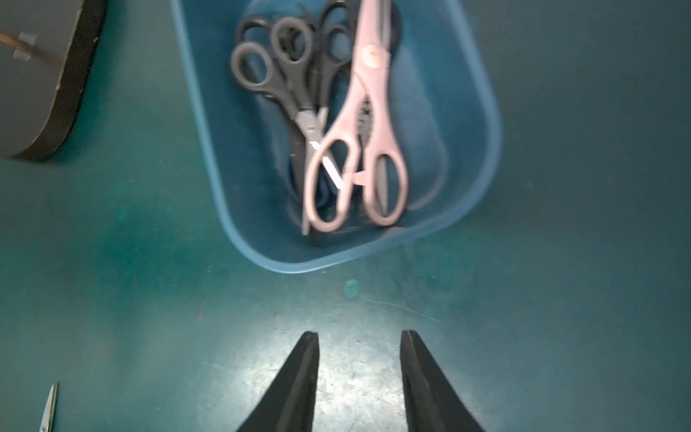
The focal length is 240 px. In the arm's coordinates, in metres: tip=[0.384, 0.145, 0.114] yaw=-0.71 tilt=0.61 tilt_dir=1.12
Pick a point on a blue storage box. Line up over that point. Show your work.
Blue storage box: at (445, 113)
Where the gripper would land: (375, 299)
Gap right in the picture ~ 0.055 m
Gap up in the picture ~ 0.133 m
Picture right, in the arm's axes = (cos(yaw), sin(yaw)) = (cos(-0.71), sin(-0.71)) = (0.758, -0.652)
Picture up, in the arm's axes = (-sin(yaw), cos(yaw)) = (0.652, 0.758)
Move = gap right * picture right + gap up * picture up = 0.055 * (0.758, -0.652) + 0.133 * (0.652, 0.758) = (0.128, 0.065) m
Goal = tip + move = (0.384, 0.145) + (0.128, 0.065) = (0.512, 0.210) m
Length of the move = sqrt(0.128**2 + 0.065**2) = 0.144 m
Already lined up (within 0.02 m)? 0.144 >= 0.02, so no
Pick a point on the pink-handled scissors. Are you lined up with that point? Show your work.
Pink-handled scissors: at (368, 72)
Where the gripper would land: (375, 299)
Gap right in the picture ~ -0.001 m
Gap up in the picture ~ 0.156 m
Picture right, in the arm's axes = (cos(yaw), sin(yaw)) = (cos(-0.71), sin(-0.71)) = (0.758, -0.652)
Picture up, in the arm's axes = (-sin(yaw), cos(yaw)) = (0.652, 0.758)
Move = gap right * picture right + gap up * picture up = -0.001 * (0.758, -0.652) + 0.156 * (0.652, 0.758) = (0.101, 0.119) m
Goal = tip + move = (0.384, 0.145) + (0.101, 0.119) = (0.485, 0.264) m
Length of the move = sqrt(0.101**2 + 0.119**2) = 0.156 m
Lined up (within 0.02 m)? 0.156 >= 0.02, so no
